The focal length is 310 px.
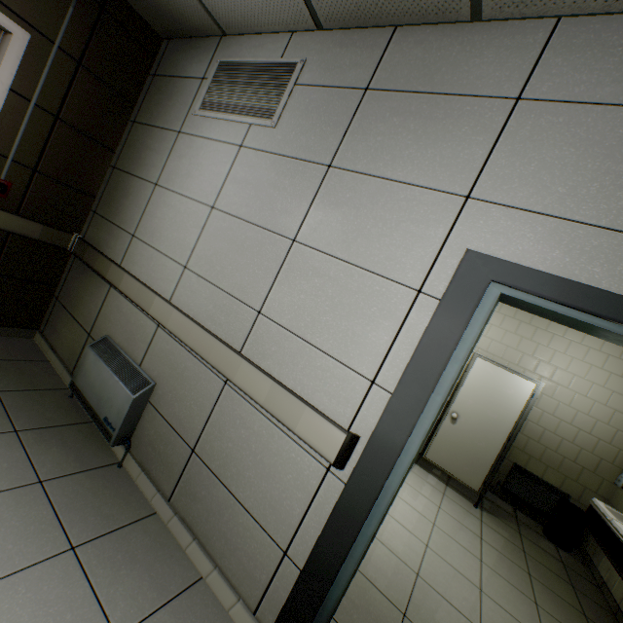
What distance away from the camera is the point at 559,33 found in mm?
1388

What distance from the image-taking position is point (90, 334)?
279 cm

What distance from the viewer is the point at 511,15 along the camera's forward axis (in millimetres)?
1463

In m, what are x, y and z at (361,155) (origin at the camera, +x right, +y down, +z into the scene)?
(0.28, -0.89, 1.77)

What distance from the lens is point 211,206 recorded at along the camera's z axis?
2305mm

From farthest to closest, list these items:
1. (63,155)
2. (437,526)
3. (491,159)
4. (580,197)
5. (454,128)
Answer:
1. (437,526)
2. (63,155)
3. (454,128)
4. (491,159)
5. (580,197)

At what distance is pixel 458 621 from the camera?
2305 millimetres

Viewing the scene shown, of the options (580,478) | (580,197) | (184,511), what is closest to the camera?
(580,197)

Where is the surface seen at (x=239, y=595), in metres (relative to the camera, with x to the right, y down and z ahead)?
(-0.38, 1.51, 1.65)

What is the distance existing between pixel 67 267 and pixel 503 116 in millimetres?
3868

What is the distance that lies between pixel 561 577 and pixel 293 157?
17.4 feet

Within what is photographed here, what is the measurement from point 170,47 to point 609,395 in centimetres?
727

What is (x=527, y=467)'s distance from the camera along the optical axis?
5.09 m

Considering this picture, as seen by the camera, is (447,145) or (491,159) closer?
(491,159)

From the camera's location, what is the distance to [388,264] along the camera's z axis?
158 centimetres

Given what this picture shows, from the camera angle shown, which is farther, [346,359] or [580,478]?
[580,478]

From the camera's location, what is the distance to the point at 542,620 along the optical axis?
2.75 metres

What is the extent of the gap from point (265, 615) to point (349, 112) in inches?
109

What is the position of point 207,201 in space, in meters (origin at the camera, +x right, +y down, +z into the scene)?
(-0.78, -0.82, 2.34)

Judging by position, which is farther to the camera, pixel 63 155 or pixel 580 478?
pixel 580 478

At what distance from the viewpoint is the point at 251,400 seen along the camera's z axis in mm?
1834

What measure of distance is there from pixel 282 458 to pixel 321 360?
0.56 meters

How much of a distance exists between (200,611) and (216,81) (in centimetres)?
352
